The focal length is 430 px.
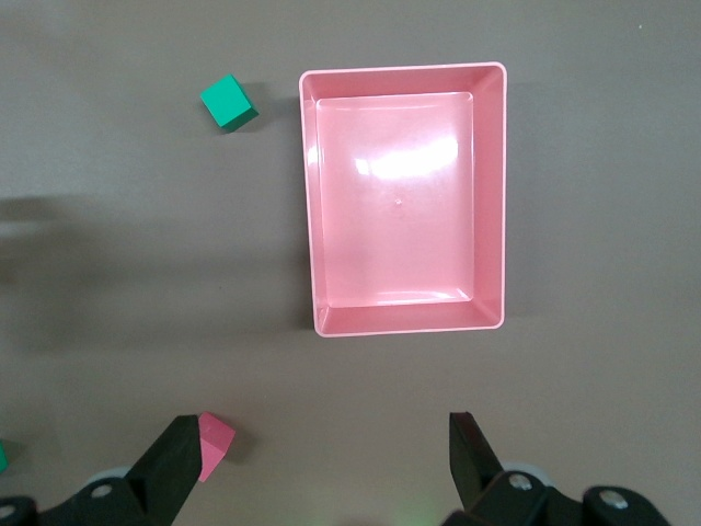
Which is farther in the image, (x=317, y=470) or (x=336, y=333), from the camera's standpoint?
(x=317, y=470)

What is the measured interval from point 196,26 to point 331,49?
0.18m

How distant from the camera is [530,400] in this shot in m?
0.66

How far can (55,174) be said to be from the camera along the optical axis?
1.967 feet

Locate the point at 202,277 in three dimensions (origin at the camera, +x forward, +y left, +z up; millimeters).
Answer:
(627, 224, -19)

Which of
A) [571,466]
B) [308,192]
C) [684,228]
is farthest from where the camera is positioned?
[571,466]

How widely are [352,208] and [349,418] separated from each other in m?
0.33

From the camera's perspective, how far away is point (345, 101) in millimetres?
584

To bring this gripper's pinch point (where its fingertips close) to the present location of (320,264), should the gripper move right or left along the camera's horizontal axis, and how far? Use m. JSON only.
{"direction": "left", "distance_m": 0.035}

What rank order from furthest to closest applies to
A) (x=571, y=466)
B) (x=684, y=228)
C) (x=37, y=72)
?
(x=571, y=466) → (x=684, y=228) → (x=37, y=72)

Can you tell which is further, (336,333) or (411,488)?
(411,488)

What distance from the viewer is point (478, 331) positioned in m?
0.64

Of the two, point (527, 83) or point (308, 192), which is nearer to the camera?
point (308, 192)

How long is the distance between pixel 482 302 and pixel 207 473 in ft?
1.55

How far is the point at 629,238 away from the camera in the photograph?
24.34 inches

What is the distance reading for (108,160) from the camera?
59.7 centimetres

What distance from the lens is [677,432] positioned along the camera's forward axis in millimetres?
673

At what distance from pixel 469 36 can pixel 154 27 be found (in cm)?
42.5

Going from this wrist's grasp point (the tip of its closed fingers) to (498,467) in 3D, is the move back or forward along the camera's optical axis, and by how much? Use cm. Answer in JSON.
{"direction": "back", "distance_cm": 5.0}

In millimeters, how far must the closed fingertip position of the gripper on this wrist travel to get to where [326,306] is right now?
457

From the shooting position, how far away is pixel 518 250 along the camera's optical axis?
2.038ft

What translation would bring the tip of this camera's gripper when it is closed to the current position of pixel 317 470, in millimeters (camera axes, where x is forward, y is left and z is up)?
(520, 48, -274)

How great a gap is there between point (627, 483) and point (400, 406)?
1.318 ft

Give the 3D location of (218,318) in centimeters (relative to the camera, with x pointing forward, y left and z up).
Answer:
(63.8, 20.3, -8.1)

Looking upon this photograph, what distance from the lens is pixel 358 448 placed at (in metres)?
0.68

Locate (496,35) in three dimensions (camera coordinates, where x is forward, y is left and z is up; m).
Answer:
(0.569, -0.194, 0.310)

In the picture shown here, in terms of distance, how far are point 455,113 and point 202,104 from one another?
1.152 ft
